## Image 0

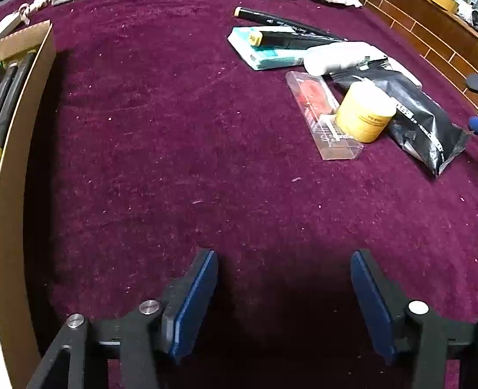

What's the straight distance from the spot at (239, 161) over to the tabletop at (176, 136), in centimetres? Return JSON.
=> {"estimate_cm": 4}
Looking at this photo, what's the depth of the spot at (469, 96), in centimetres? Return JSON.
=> {"estimate_cm": 60}
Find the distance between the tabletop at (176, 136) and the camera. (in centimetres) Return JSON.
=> {"estimate_cm": 16}
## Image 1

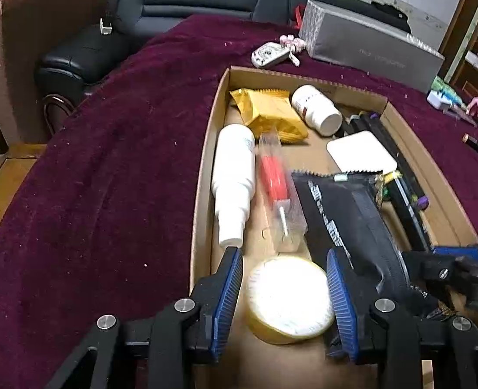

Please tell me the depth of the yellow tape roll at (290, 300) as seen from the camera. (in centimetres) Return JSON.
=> {"estimate_cm": 11}
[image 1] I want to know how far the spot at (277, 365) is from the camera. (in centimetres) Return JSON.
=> {"estimate_cm": 12}
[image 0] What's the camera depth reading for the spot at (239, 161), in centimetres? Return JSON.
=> {"estimate_cm": 16}
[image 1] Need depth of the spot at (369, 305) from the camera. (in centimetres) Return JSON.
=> {"estimate_cm": 7}
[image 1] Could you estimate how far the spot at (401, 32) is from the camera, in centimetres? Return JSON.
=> {"estimate_cm": 49}
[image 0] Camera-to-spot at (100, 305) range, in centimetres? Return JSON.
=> {"estimate_cm": 11}
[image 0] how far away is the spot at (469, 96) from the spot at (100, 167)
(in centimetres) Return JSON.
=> {"estimate_cm": 101}
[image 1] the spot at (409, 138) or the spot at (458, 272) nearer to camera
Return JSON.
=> {"estimate": "spot at (458, 272)"}
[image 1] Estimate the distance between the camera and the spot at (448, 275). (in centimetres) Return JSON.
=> {"estimate_cm": 10}
